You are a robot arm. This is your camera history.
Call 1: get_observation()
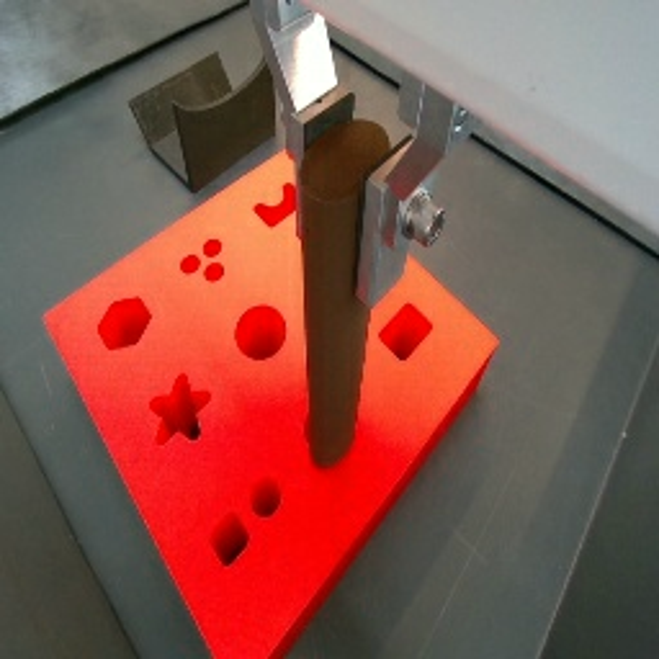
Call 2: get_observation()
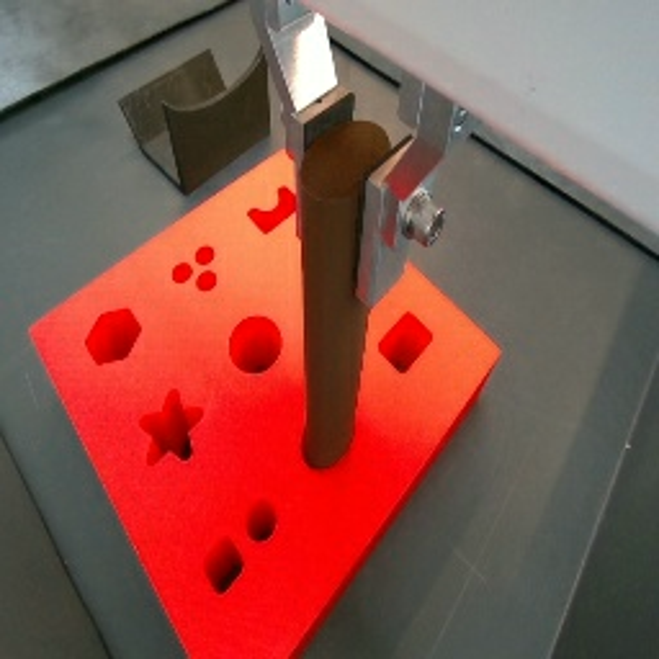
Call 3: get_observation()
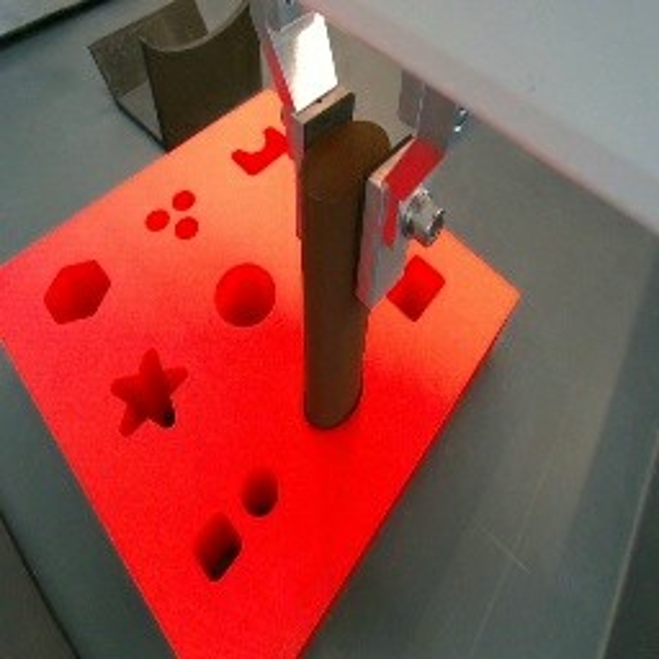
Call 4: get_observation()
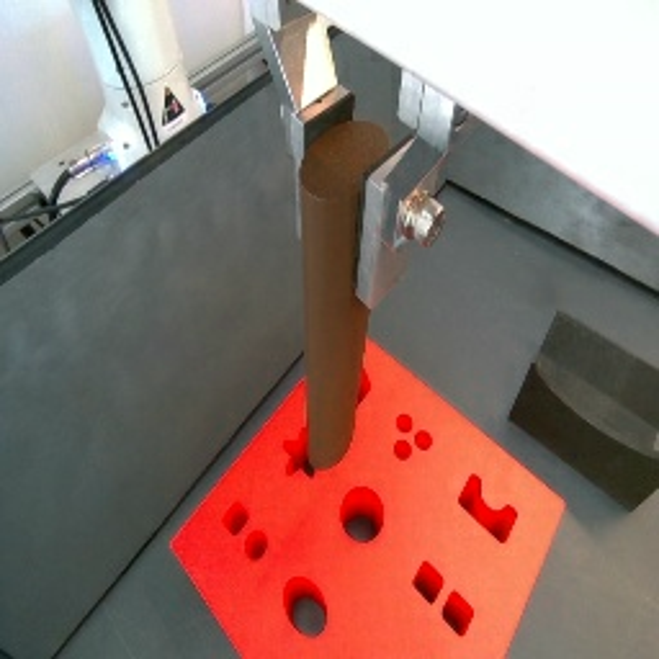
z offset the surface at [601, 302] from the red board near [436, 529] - 17.1 cm
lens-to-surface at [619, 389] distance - 41.0 cm
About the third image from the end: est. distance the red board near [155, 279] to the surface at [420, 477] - 20.8 cm
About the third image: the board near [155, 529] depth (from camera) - 17.2 cm
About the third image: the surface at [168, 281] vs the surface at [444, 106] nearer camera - The surface at [444, 106]
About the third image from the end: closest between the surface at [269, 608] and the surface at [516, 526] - The surface at [269, 608]
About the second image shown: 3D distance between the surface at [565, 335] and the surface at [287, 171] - 25.9 cm
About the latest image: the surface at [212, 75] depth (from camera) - 92.6 cm
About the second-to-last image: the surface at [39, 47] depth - 42.5 cm
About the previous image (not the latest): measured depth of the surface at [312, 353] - 16.5 cm
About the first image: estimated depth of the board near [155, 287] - 29.0 cm
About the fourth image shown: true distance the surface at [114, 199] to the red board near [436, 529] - 37.5 cm
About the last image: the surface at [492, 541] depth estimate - 30.7 cm
